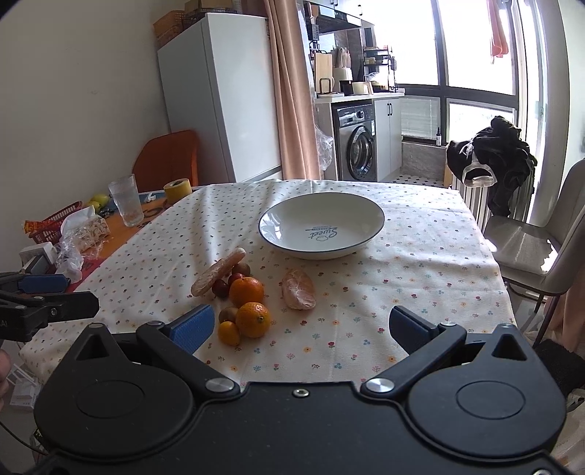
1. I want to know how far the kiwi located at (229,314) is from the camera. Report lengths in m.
0.298
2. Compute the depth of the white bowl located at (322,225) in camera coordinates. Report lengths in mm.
484
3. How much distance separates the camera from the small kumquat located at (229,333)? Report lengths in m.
0.280
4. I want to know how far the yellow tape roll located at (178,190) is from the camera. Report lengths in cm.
70.3
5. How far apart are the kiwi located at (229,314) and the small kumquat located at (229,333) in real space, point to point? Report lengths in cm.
2.5
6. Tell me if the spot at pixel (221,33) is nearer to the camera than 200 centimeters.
yes
